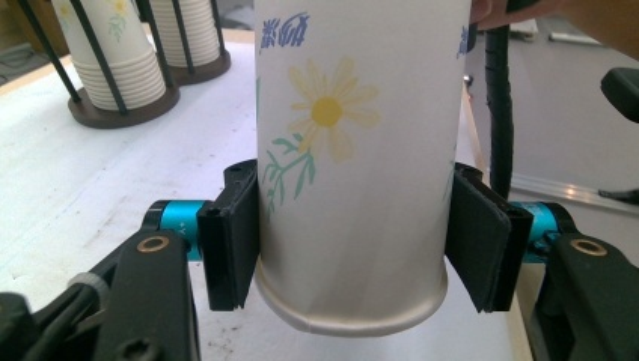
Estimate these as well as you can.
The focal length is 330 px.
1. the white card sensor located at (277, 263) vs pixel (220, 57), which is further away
I can't tell, because I don't see any white card sensor.
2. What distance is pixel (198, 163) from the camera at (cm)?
28.0 cm
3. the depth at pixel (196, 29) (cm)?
38.0 cm
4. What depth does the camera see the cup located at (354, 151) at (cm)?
7.3 cm
